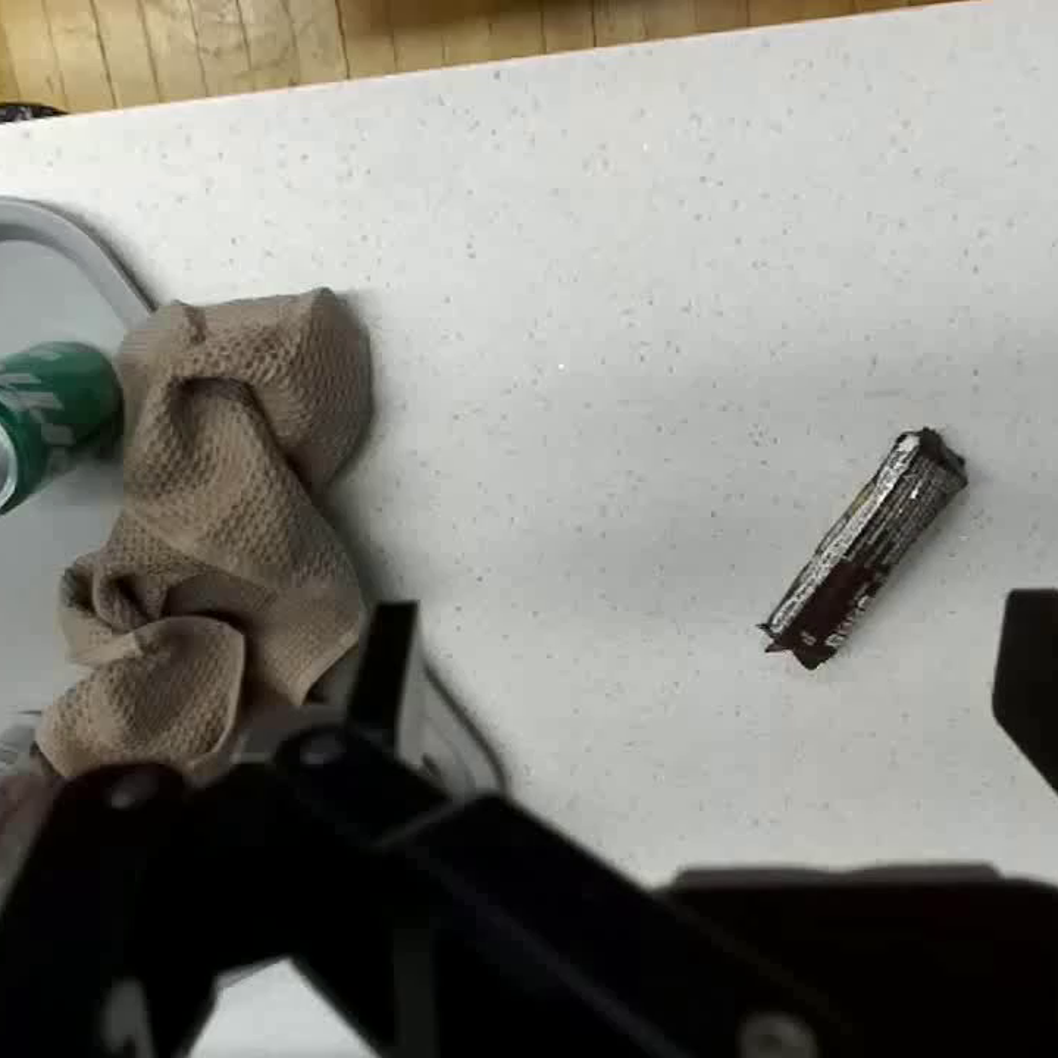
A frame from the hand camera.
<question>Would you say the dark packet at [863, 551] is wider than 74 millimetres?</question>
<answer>no</answer>
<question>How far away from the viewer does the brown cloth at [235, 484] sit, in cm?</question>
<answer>46.2 centimetres</answer>
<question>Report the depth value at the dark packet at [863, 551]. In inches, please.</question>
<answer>19.4 inches</answer>
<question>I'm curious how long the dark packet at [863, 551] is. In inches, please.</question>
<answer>4.8 inches</answer>
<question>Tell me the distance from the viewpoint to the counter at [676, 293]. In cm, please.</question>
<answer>48.3 centimetres</answer>
